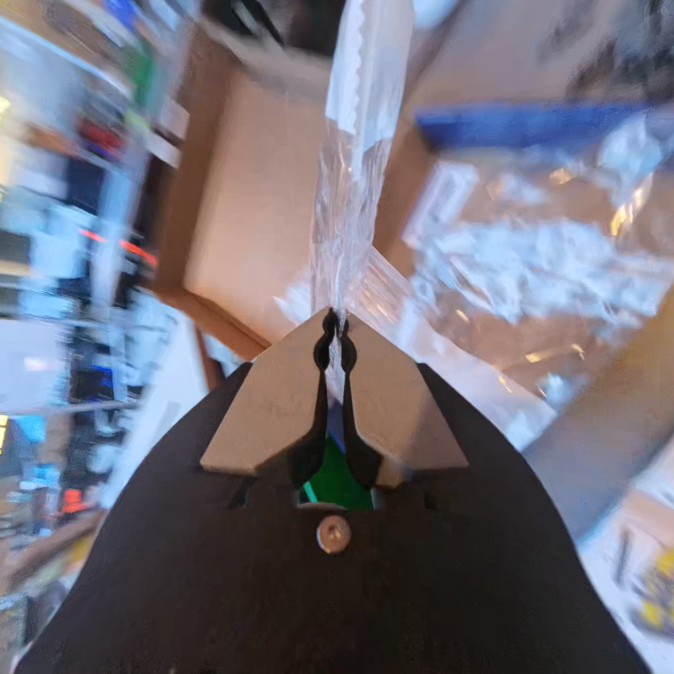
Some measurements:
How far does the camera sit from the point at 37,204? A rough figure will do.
Approx. 3.2 metres

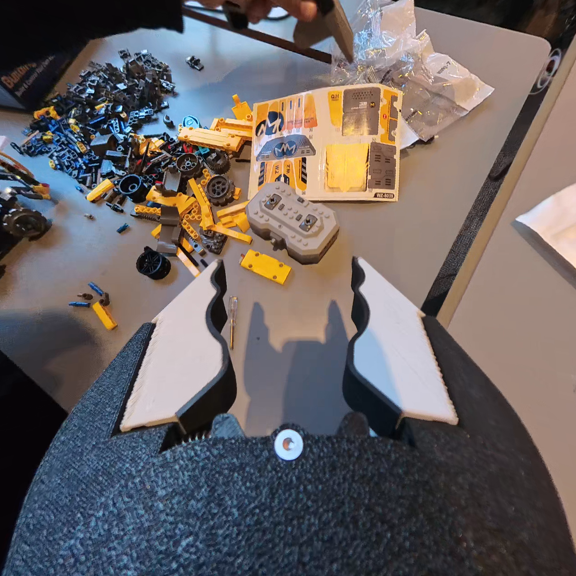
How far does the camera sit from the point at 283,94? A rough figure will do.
Approx. 0.4 metres

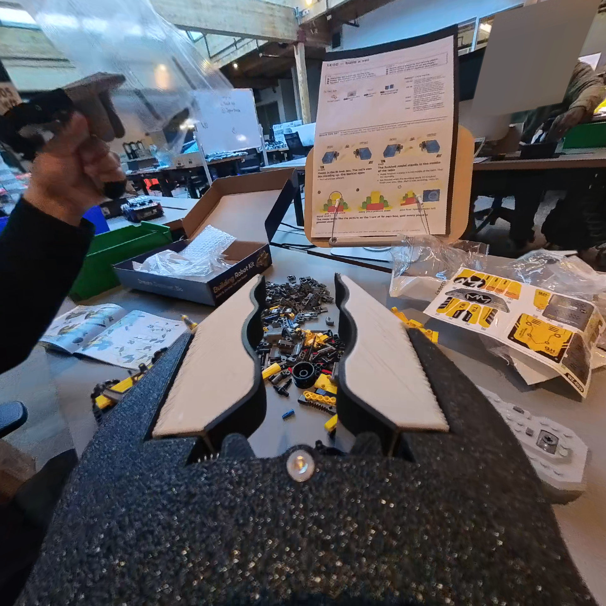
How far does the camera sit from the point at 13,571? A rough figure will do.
Approx. 0.3 metres

